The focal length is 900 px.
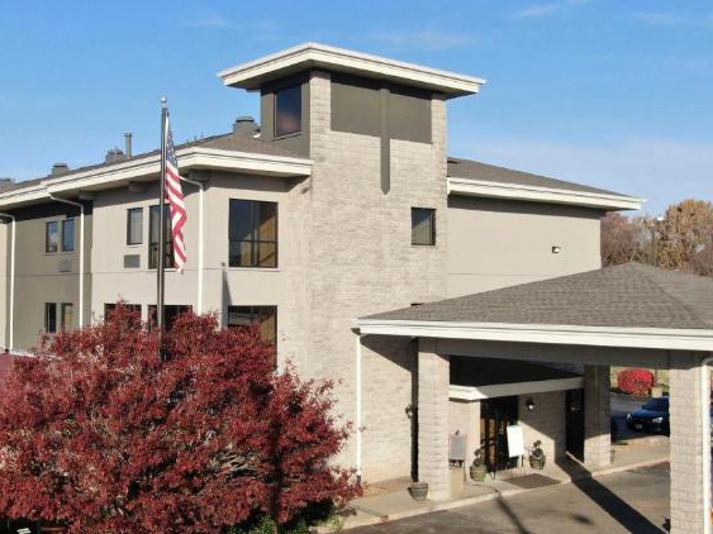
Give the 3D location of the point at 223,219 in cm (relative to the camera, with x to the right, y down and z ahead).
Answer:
(-361, -129, 2416)

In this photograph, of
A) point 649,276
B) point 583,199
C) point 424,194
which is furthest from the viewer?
point 583,199

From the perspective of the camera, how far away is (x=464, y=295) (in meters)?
29.1

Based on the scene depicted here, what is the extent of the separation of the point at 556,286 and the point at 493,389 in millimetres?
3687

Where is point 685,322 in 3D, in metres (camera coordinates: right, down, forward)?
(6.62, 1.10, 18.25)

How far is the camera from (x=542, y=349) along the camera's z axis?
21.6 m

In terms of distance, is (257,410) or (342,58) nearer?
(257,410)

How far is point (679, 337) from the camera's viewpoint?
1794 centimetres

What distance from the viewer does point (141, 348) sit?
602 inches

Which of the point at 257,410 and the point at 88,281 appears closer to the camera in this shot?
the point at 257,410

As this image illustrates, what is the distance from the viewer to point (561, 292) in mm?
23662

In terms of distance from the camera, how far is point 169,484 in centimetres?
1457

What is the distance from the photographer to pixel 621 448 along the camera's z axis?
32.8 meters

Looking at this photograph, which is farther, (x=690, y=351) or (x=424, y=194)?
(x=424, y=194)

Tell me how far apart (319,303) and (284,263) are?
1.51 meters

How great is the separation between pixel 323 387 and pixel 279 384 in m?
1.33

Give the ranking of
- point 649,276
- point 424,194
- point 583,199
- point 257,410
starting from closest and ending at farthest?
point 257,410, point 649,276, point 424,194, point 583,199

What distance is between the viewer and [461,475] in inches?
1001

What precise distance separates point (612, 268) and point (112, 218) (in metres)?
15.3

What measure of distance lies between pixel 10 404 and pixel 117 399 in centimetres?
178

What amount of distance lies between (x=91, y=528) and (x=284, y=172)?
40.8 ft

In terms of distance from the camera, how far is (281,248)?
997 inches

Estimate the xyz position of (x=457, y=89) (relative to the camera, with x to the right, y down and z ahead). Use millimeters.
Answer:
(3164, -5574, 28024)
